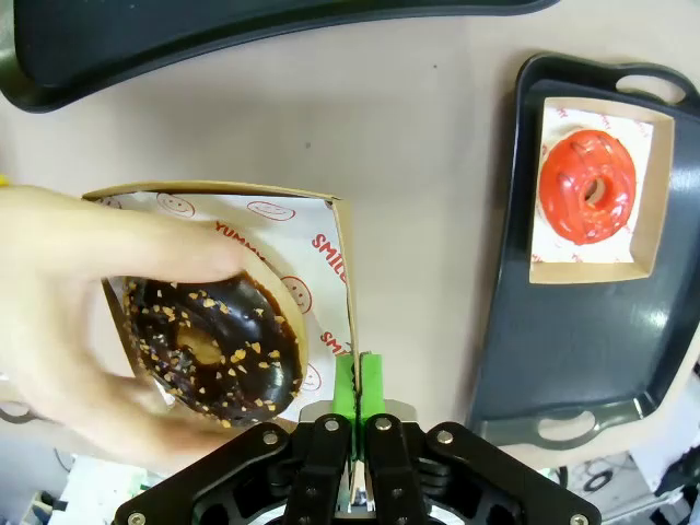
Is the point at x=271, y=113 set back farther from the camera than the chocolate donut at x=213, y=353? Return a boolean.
true
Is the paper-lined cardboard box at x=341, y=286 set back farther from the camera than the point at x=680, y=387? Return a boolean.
false
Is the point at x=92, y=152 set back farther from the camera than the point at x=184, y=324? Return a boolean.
true
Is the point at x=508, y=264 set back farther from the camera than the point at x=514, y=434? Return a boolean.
false
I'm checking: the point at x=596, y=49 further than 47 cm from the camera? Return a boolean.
false
